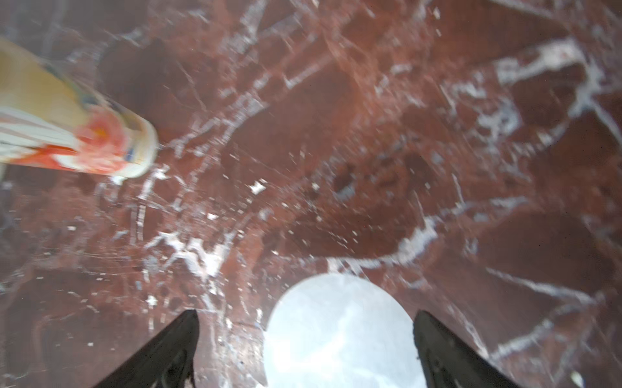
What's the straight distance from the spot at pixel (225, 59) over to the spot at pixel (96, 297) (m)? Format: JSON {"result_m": 0.258}
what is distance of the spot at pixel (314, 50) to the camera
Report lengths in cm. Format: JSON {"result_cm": 19.5}
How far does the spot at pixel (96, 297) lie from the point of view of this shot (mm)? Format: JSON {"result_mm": 220}
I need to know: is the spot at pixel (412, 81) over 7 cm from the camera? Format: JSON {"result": true}
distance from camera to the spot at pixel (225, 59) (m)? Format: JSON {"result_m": 0.216}
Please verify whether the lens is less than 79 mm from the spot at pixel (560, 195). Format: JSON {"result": false}
